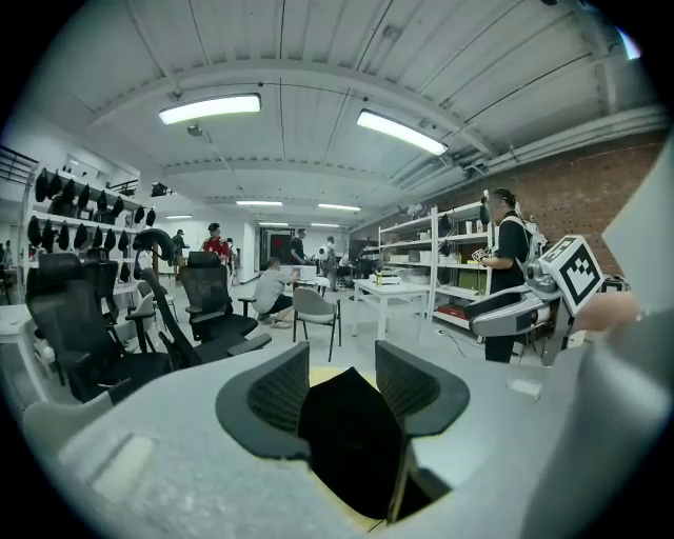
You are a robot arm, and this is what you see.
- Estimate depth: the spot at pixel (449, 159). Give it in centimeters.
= 204.0
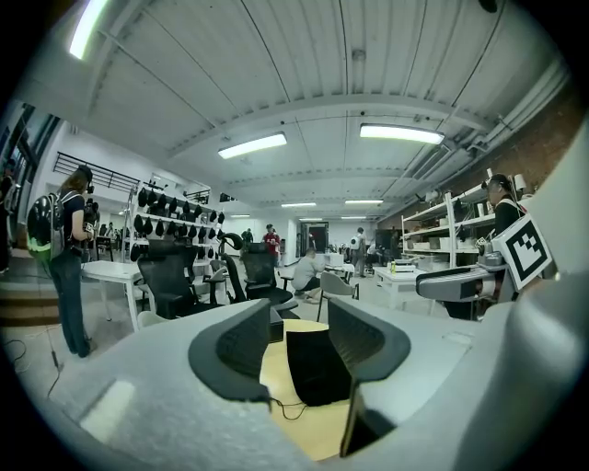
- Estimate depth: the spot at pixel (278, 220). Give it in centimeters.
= 479.2
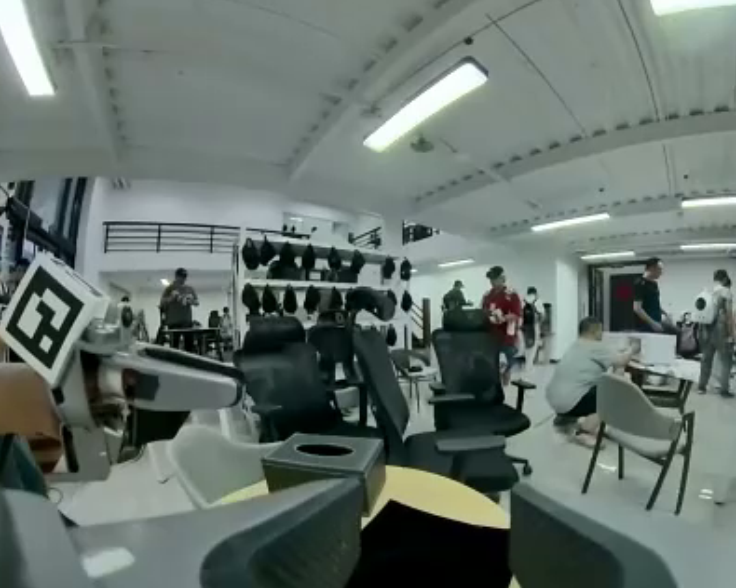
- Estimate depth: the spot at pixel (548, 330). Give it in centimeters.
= 414.3
